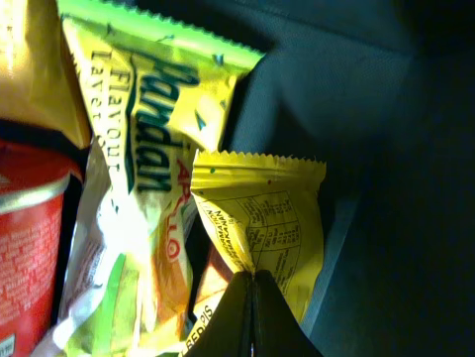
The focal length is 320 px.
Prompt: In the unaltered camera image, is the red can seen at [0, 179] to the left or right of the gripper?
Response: Left

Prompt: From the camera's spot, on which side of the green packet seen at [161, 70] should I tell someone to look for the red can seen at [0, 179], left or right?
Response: Left

